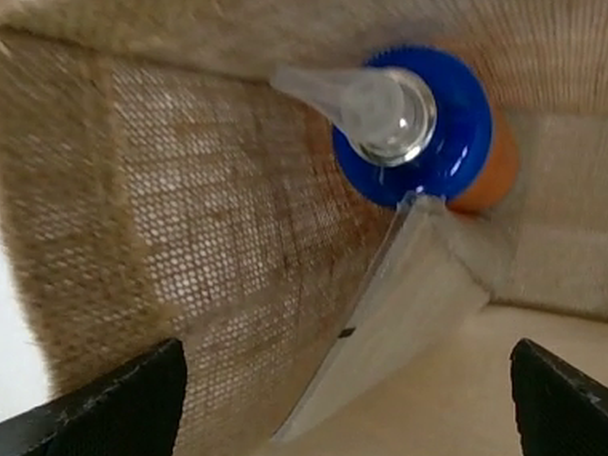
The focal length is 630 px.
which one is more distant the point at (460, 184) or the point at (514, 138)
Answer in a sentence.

Out of the point at (460, 184) and the point at (514, 138), the one further from the camera is the point at (514, 138).

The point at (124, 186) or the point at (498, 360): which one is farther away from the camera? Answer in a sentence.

Comparing how far the point at (124, 186) and the point at (498, 360) are from the camera, the farther is the point at (498, 360).

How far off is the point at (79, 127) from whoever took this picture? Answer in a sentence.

Along the camera's viewing axis, the point at (79, 127) is 13.0 centimeters out.

